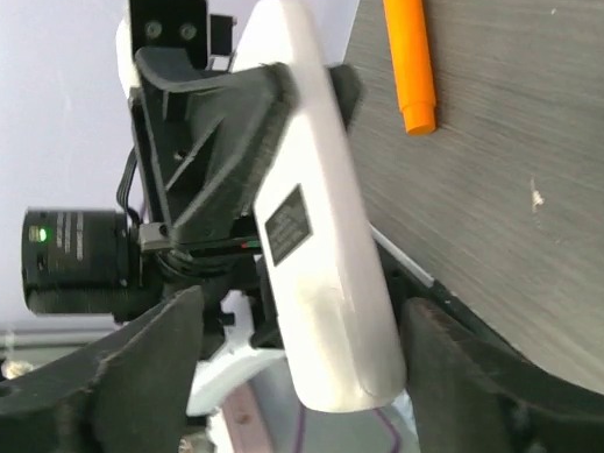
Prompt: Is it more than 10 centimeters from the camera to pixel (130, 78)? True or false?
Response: True.

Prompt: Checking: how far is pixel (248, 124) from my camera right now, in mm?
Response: Around 158 millimeters.

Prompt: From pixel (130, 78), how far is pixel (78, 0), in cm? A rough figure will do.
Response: Around 35 centimeters.

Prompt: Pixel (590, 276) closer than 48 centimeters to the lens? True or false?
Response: True.

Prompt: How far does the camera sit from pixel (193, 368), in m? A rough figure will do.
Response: Around 0.14 meters.

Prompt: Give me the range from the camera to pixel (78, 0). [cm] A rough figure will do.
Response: Around 54 centimeters.

